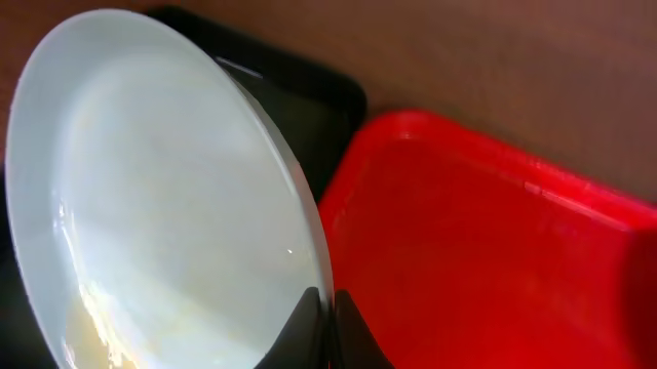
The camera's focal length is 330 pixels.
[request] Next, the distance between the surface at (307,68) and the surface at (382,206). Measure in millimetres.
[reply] I'd say 114 millimeters.
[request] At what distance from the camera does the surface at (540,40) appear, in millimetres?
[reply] Looks like 305 millimeters.
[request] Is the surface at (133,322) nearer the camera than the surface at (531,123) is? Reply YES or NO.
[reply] YES
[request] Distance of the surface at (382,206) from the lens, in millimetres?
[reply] That's 242 millimeters.
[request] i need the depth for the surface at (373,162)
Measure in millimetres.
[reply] It's roughly 252 millimeters from the lens.
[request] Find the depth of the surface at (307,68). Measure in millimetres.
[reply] Around 240 millimeters.
